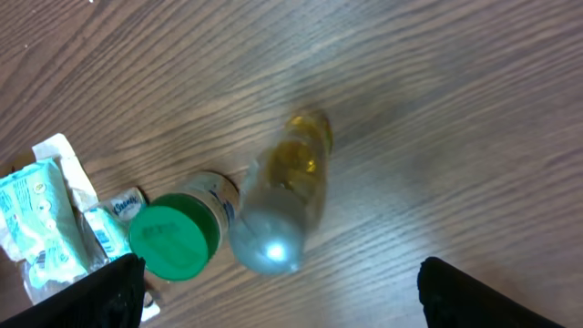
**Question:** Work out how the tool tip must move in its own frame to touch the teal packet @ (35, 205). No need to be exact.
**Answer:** Move 10 inches left, 3 inches down and 7 inches forward.

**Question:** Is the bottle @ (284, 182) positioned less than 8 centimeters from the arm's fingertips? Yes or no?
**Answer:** Yes

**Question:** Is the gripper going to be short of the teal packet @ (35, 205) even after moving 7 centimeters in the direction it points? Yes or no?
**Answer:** Yes

